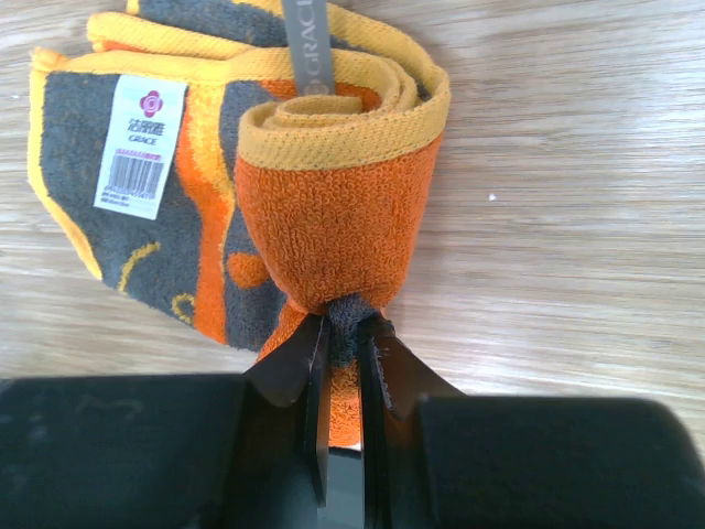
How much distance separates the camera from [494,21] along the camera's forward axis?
122 mm

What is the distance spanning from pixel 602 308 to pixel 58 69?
21.7 cm

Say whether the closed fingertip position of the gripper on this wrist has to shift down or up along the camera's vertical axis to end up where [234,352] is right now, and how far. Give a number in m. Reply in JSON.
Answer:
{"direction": "down", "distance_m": 0.028}

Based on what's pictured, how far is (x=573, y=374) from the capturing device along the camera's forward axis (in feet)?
0.557

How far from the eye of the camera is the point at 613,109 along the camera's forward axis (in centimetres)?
12.3

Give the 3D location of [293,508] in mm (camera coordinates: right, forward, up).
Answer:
(-10, 70, -40)

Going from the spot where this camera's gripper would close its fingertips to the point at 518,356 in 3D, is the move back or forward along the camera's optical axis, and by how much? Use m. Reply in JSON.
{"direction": "forward", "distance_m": 0.025}

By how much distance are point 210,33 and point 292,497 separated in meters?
0.143

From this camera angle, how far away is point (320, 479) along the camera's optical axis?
0.088 m

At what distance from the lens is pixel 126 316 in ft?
0.795

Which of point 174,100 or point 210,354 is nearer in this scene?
point 174,100

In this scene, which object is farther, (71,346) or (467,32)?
(71,346)

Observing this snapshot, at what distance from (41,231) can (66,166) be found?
8.3cm

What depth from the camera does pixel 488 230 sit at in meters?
0.152

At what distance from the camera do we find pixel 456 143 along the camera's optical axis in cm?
14.1

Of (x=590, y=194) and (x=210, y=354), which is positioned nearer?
(x=590, y=194)

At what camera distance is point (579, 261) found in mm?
147

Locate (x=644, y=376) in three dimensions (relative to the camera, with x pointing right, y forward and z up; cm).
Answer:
(10.9, 16.0, -4.2)

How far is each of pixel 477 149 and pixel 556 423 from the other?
4.75 inches

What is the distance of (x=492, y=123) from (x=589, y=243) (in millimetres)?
52

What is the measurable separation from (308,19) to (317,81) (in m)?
0.016

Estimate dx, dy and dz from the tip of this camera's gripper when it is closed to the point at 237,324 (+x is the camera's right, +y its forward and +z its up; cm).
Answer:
(-4.6, 3.1, -0.7)

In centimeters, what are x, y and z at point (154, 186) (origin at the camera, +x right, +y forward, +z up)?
(-7.6, 16.4, 3.0)

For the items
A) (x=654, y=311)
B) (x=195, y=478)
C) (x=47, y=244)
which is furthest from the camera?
(x=47, y=244)

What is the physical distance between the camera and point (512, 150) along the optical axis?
13.7 cm

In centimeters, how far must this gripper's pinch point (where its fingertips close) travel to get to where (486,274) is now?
5.5

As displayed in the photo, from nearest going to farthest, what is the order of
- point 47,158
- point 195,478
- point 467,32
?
point 195,478, point 467,32, point 47,158
